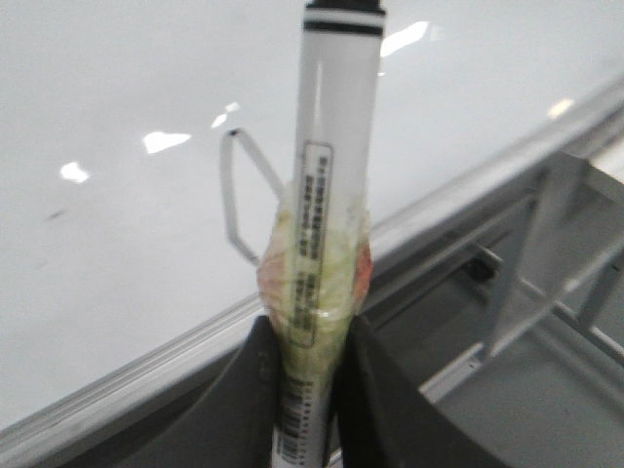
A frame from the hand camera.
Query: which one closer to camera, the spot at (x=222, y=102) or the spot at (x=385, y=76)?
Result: the spot at (x=222, y=102)
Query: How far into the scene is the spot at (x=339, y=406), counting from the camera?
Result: roughly 106 mm
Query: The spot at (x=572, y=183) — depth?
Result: roughly 534 mm
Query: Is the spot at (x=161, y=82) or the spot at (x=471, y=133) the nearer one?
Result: the spot at (x=161, y=82)
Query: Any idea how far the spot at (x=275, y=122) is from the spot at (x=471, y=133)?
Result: roughly 137 mm
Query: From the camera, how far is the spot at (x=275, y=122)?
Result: roughly 247 mm
